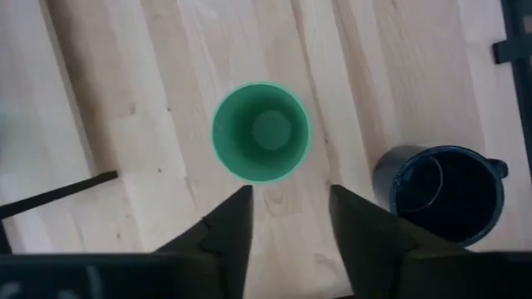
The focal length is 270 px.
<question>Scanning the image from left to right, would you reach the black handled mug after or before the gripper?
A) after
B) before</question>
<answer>A</answer>
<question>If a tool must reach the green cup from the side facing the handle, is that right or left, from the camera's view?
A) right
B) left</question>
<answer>A</answer>
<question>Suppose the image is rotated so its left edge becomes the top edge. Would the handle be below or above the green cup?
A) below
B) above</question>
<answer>A</answer>
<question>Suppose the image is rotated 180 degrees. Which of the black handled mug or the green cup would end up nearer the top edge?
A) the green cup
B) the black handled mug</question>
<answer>B</answer>
